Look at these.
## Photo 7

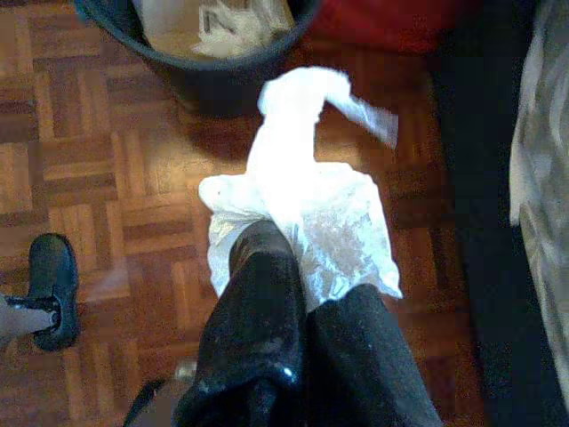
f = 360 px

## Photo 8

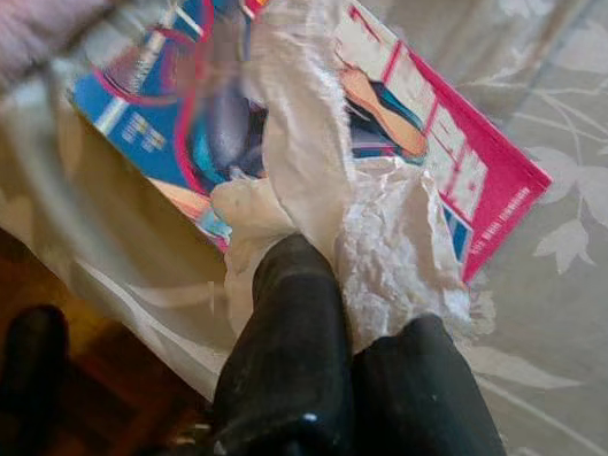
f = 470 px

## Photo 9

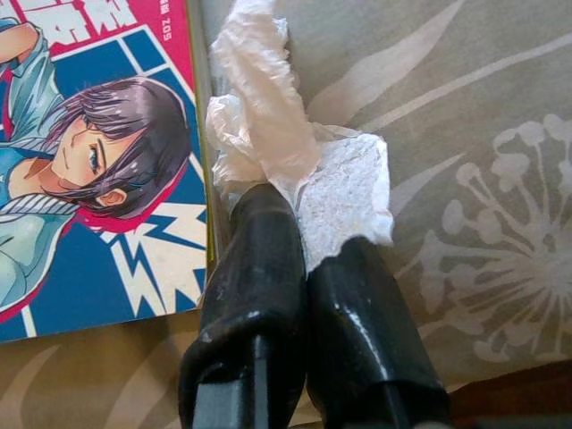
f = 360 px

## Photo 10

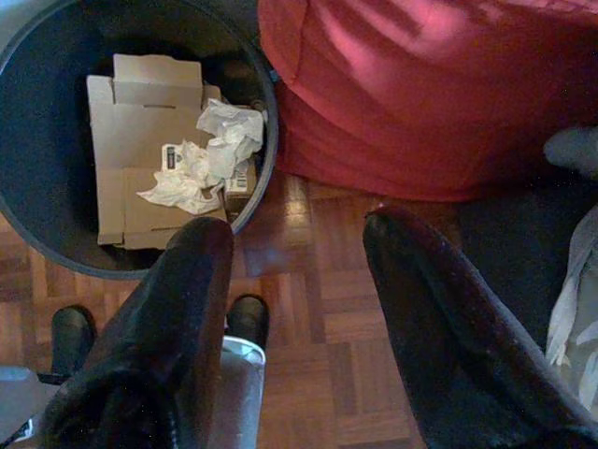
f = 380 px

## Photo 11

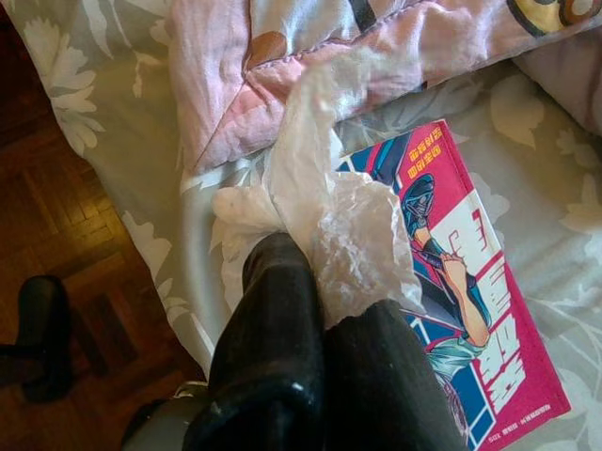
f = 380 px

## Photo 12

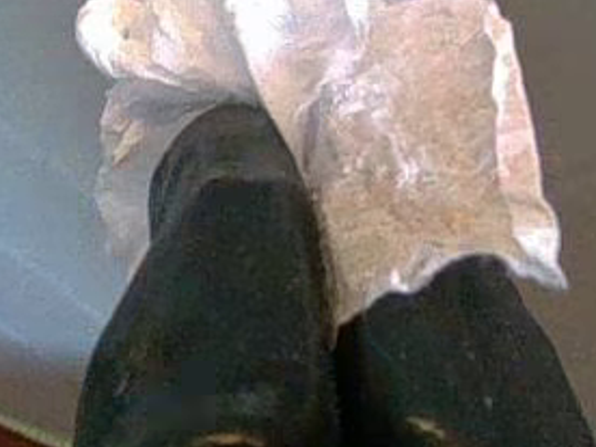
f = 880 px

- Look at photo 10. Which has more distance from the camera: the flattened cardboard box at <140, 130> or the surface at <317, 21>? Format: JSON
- {"estimate": "flattened cardboard box at <140, 130>"}
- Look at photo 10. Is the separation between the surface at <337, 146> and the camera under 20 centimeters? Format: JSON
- {"estimate": false}
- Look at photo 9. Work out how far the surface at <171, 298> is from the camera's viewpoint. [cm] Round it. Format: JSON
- {"estimate_cm": 10}
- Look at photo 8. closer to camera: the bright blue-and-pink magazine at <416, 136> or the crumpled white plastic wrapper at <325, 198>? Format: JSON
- {"estimate": "crumpled white plastic wrapper"}
